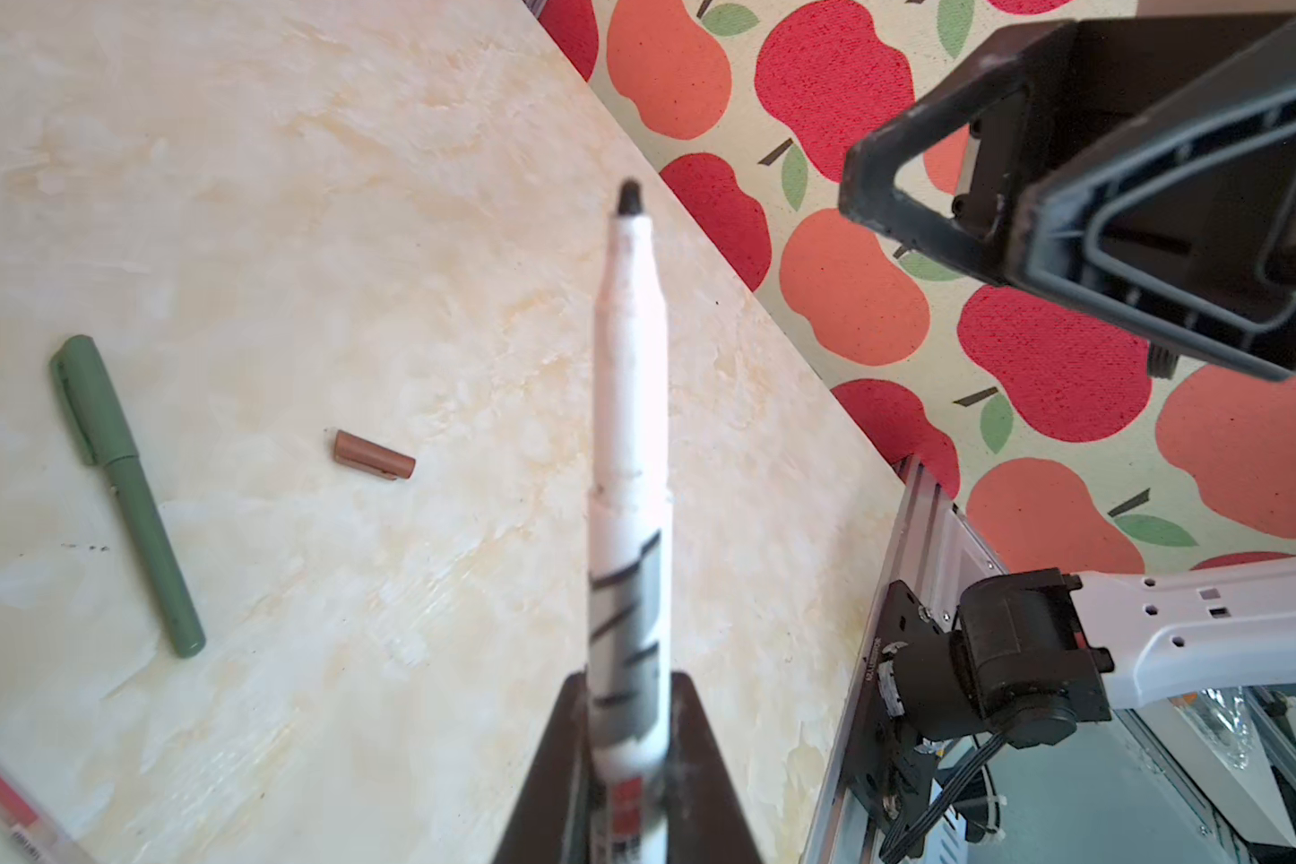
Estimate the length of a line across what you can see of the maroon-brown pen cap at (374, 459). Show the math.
Physical size: about 4.1 cm
Opposite edges: (333, 444), (411, 473)
Size in the image = sqrt((411 - 333)^2 + (473 - 444)^2) = 83 px
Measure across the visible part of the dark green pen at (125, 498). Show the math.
Physical size: about 13.6 cm
Opposite edges: (65, 341), (187, 656)
Size in the image = sqrt((187 - 65)^2 + (656 - 341)^2) = 338 px
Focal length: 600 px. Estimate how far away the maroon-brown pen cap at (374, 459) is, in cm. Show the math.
Distance = focal length * physical size / size in the image = 600 * 4.1 / 83 = 29.6 cm
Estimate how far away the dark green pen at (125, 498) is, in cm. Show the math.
Distance = focal length * physical size / size in the image = 600 * 13.6 / 338 = 24.1 cm
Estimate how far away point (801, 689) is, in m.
0.42
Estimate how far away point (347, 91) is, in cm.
46.0
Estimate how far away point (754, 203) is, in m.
0.73
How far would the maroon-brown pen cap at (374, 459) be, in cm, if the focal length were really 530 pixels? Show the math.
Distance = focal length * physical size / size in the image = 530 * 4.1 / 83 = 26.2 cm
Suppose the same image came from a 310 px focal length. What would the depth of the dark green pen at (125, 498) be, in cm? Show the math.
Distance = focal length * physical size / size in the image = 310 * 13.6 / 338 = 12.5 cm
